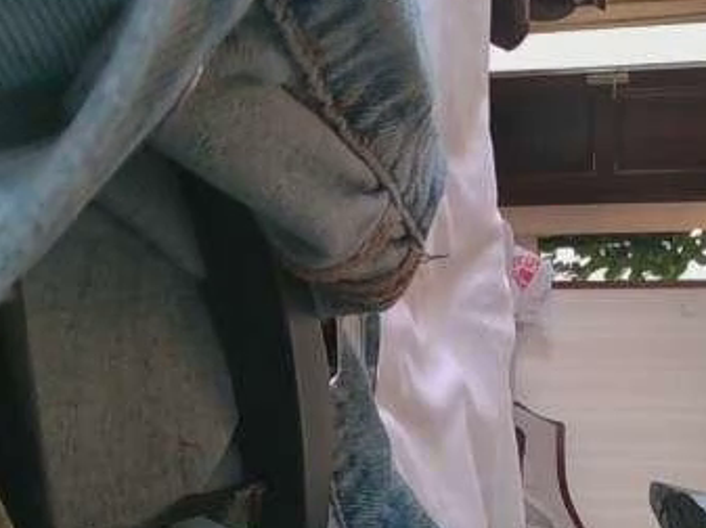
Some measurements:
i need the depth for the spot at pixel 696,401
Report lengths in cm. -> 391.2 cm
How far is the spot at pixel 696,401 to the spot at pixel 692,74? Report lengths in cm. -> 187.5 cm
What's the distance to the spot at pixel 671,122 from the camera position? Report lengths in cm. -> 473.5 cm
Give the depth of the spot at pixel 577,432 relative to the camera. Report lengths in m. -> 3.928 m
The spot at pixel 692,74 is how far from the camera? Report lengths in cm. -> 454.1 cm
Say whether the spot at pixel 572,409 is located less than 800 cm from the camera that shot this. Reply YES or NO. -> YES
